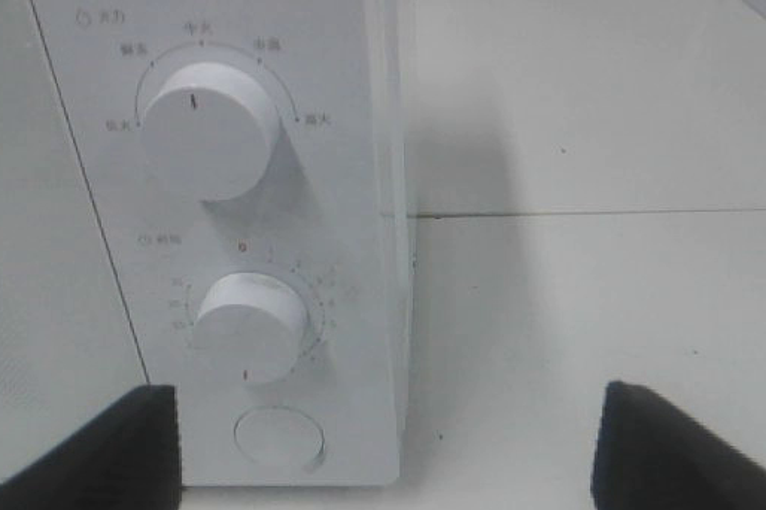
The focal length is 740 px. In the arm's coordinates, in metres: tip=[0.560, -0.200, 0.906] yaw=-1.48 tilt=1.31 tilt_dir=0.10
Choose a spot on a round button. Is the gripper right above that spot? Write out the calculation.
Round button: at (277, 436)
Where the gripper would land: below the picture
Offset right in the picture: about -0.044 m
Offset up in the picture: about 0.120 m
Picture right, in the arm's axes = (cos(yaw), sin(yaw)) = (cos(-1.48), sin(-1.48)) = (0.091, -0.996)
Picture up, in the arm's axes = (-sin(yaw), cos(yaw)) = (0.996, 0.091)
Move = offset right * picture right + offset up * picture up = -0.044 * (0.091, -0.996) + 0.120 * (0.996, 0.091) = (0.116, 0.055) m
Goal = tip + move = (0.560, -0.200) + (0.116, 0.055) = (0.676, -0.145) m
Length of the move = sqrt(0.116^2 + 0.055^2) = 0.128 m
Lined up (within 0.02 m)? 0.128 >= 0.02, so no
